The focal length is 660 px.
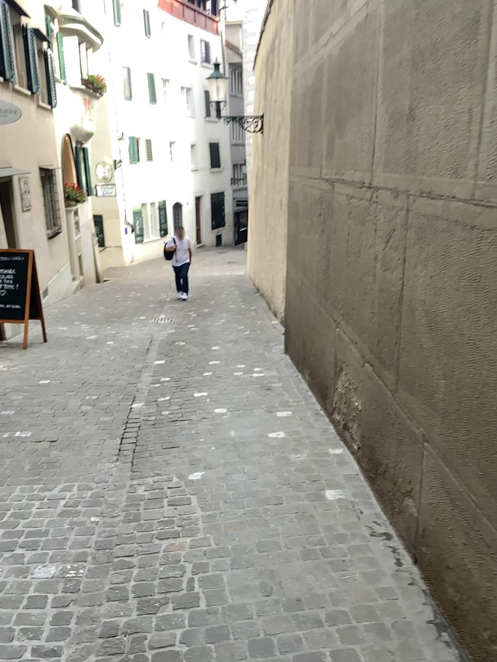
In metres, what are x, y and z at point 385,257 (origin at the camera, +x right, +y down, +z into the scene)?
(0.63, -0.34, 3.05)

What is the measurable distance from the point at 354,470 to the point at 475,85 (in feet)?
7.50

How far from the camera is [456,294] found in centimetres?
217

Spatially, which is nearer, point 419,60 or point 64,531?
point 419,60

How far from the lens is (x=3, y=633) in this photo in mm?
2335

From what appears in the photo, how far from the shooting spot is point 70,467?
12.7ft

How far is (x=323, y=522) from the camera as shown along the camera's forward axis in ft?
10.1

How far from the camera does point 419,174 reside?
8.30 feet

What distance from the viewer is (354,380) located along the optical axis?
3764mm

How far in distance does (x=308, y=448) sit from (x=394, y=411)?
1.22 m

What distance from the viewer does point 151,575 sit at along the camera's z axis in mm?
2699

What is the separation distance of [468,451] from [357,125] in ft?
6.82

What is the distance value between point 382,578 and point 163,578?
2.89ft

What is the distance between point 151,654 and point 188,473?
1.58 m

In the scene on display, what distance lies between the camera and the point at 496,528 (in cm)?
185

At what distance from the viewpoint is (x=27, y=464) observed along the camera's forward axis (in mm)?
3926

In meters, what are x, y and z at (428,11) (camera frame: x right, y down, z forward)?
(0.66, -1.17, 2.42)

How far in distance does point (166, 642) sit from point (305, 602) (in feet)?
1.75

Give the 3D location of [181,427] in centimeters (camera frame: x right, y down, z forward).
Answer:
(-46, 67, 458)
